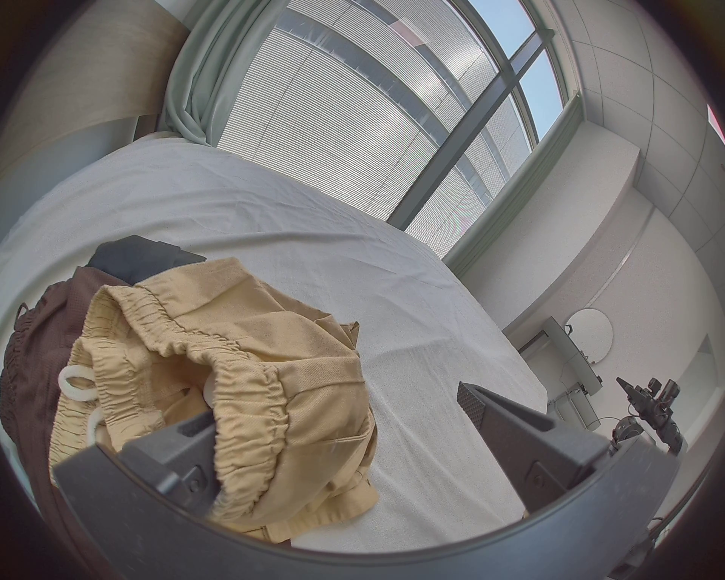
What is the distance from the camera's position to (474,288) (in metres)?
1.98

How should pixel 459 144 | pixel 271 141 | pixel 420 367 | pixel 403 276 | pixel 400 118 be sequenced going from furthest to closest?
pixel 459 144, pixel 400 118, pixel 271 141, pixel 403 276, pixel 420 367

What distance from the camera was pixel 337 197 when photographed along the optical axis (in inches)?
46.67

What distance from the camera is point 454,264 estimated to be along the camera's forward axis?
1.86 meters

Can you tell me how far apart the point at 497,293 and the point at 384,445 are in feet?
6.91

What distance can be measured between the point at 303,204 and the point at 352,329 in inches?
22.28

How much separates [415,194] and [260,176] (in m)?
1.10

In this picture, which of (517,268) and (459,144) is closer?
(459,144)

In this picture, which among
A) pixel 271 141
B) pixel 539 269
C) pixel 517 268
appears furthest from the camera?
pixel 517 268

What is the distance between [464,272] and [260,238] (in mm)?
2163

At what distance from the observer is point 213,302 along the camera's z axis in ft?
0.48

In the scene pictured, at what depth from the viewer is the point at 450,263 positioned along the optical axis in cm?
182.4

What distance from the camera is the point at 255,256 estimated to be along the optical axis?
0.33m

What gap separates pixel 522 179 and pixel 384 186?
4.487ft

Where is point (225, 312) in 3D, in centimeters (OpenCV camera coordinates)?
(-11.9, 1.9, 15.0)

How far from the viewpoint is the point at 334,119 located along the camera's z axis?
83.3 cm

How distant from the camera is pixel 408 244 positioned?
3.857 ft

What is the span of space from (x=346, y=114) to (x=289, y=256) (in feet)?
3.23

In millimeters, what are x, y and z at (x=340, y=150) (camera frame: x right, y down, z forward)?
(-120, -801, 969)

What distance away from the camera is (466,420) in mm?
320

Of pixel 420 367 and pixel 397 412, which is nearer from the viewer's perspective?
pixel 397 412

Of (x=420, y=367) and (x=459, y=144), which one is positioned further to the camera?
(x=459, y=144)

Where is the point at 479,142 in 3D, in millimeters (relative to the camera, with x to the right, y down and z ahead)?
(903, -1121, 1124)
